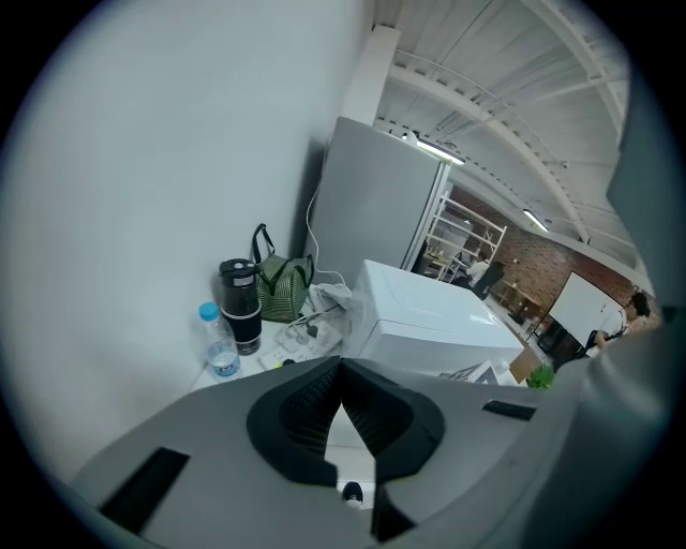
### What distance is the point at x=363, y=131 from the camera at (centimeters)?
54.7

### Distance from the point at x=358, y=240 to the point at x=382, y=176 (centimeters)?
30.1

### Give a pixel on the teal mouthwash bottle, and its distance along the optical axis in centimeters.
teal mouthwash bottle not found

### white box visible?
yes

